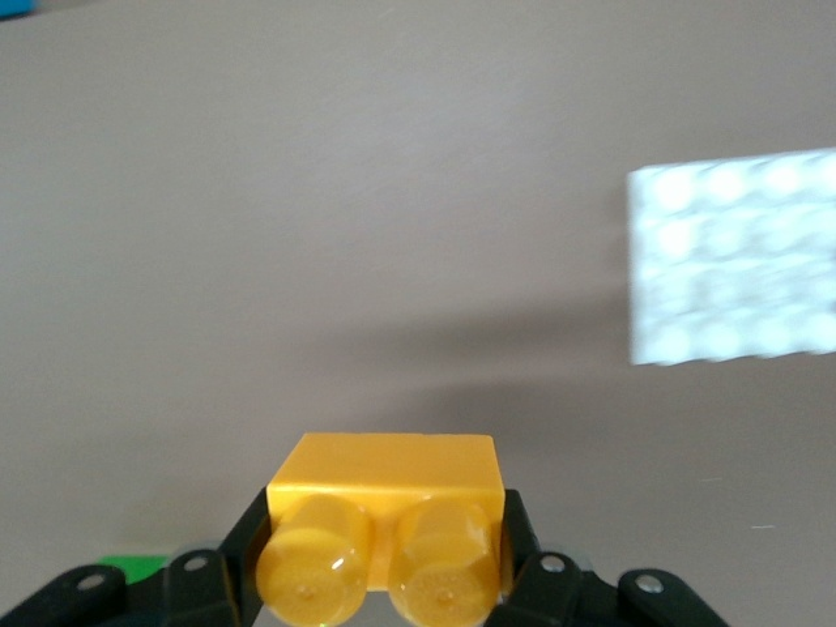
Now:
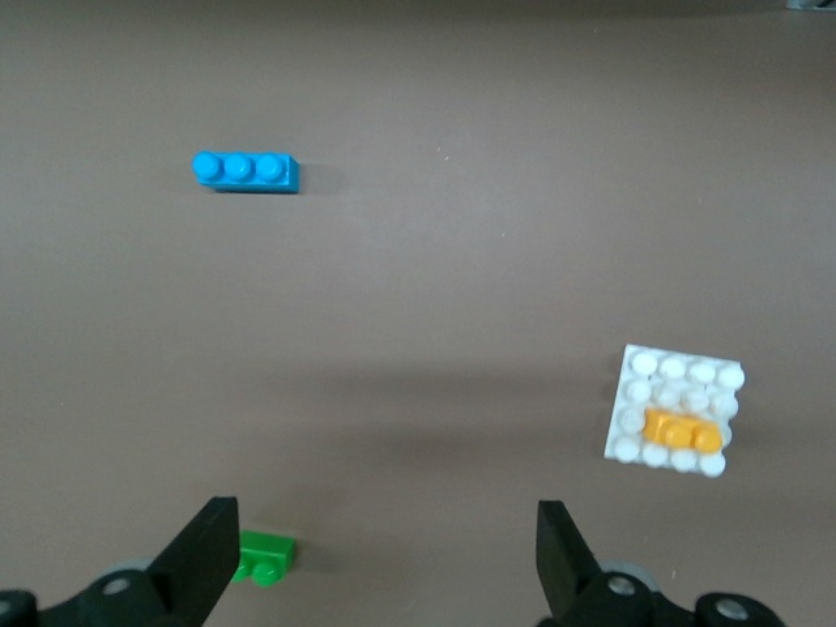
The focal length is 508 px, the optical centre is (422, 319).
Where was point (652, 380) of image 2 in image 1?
[690, 217]
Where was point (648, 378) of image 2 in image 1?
[682, 215]
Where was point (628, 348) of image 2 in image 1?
[637, 175]
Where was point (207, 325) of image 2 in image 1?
out of view
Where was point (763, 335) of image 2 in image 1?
out of view
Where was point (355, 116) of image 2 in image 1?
out of view
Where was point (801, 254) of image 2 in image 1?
out of view
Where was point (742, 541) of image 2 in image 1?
out of view
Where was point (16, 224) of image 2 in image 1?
out of view
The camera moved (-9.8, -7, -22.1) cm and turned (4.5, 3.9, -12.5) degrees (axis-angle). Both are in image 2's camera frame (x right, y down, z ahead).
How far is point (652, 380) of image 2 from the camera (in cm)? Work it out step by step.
Same point in image 1: (690, 217)
Lens distortion: small
Without the rotation = (690, 217) rotated by (-4.5, -3.9, 12.5) degrees = (656, 314)
Shift in y = 314 - 380 = -66 px
Pixels from centre = 314 - 319 = -5 px
Depth = (focal length · move down - pixels from centre · move ahead) / shift = (508 · (-7) - (-5) · (-22.1)) / (-66) = (-3556 - 110.5) / (-66) = -3666.5 / (-66) = 55.6 cm
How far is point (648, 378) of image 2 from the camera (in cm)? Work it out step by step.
Same point in image 1: (682, 215)
Lens distortion: small
Without the rotation = (682, 215) rotated by (-4.5, -3.9, 12.5) degrees = (649, 311)
Shift in y = 311 - 378 = -67 px
Pixels from centre = 311 - 319 = -8 px
Depth = (focal length · move down - pixels from centre · move ahead) / shift = (508 · (-7) - (-8) · (-22.1)) / (-67) = (-3556 - 176.8) / (-67) = -3732.8 / (-67) = 55.7 cm
